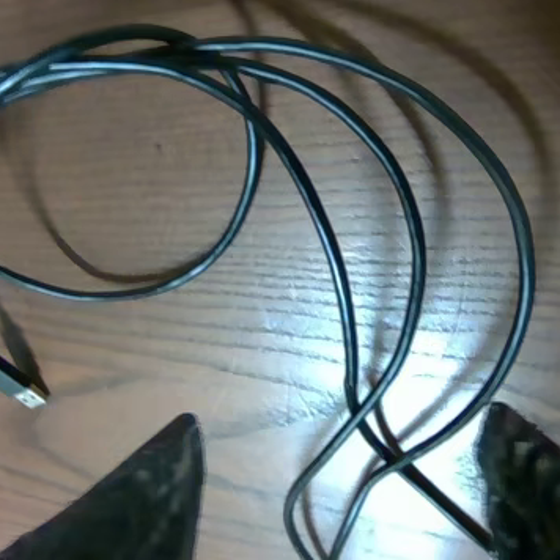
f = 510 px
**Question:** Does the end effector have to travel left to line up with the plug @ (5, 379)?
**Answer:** Yes

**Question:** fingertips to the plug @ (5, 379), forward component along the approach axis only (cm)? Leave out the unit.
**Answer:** 13.7

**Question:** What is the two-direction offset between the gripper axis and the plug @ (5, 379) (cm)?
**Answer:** left: 16.3, down: 8.3

